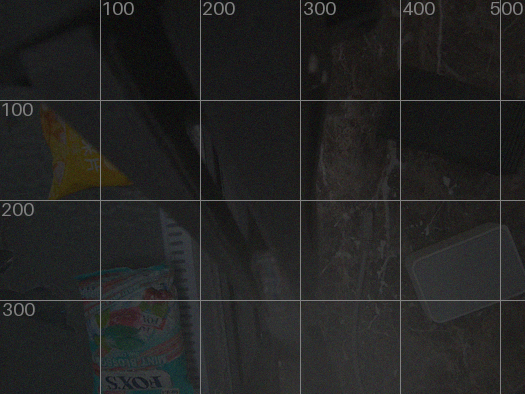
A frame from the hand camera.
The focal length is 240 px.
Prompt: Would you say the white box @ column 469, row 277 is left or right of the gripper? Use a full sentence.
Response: With the gripper as reference, the white box @ column 469, row 277 sits to the right.

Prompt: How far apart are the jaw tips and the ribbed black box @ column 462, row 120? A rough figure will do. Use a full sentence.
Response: The gap from the gripper tips to the ribbed black box @ column 462, row 120 is around 26 cm.

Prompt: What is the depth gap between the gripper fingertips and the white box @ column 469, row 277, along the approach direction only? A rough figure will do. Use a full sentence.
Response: The remaining forward travel before the fingers are even with the white box @ column 469, row 277 is 13 cm.

